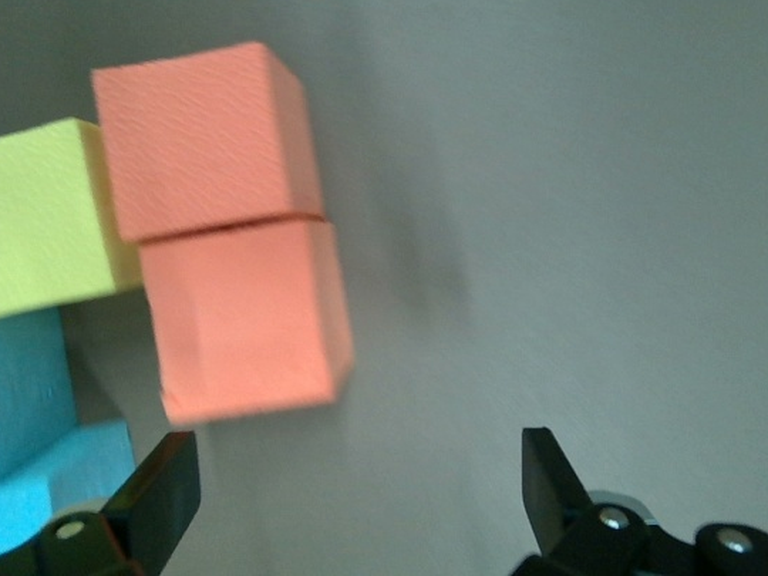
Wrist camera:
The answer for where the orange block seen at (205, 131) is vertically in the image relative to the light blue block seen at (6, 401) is up.
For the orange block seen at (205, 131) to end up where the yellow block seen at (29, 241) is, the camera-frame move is 2.4 inches left, 1.4 inches down and 0.1 inches forward.
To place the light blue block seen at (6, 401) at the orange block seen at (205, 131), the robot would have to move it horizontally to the right in the image.
